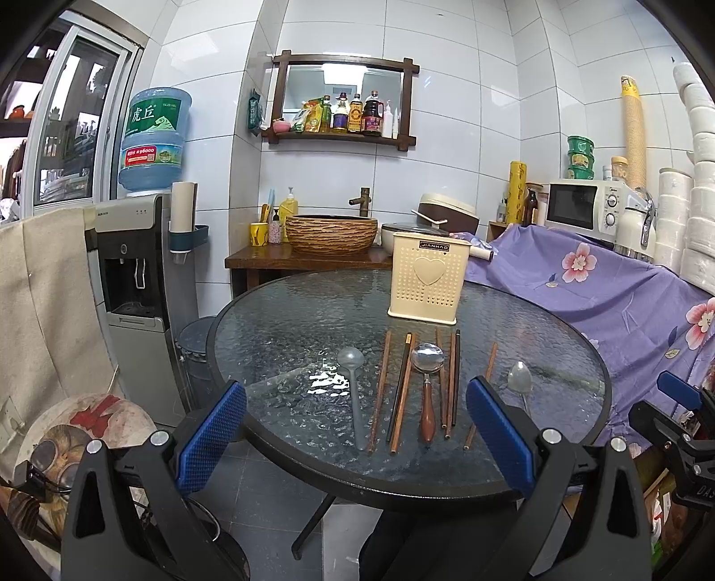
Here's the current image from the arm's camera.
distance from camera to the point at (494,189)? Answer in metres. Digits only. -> 1.367
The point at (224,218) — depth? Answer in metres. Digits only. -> 0.943
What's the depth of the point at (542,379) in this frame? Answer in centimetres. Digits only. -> 32.6
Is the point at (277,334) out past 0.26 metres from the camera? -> yes
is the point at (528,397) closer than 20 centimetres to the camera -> no
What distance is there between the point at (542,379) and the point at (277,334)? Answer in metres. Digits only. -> 0.419
